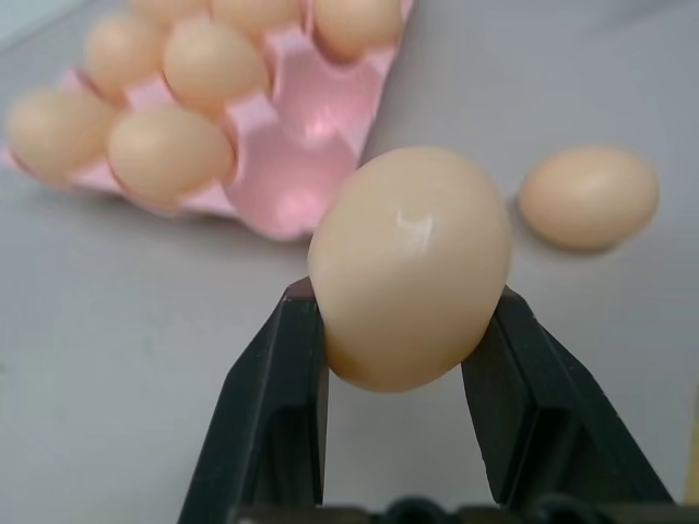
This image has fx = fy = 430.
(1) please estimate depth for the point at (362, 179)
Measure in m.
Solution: 0.082
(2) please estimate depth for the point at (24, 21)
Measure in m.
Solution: 0.256
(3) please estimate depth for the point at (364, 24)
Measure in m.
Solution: 0.179
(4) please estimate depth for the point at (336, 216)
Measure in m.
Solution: 0.081
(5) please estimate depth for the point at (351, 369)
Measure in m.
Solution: 0.080
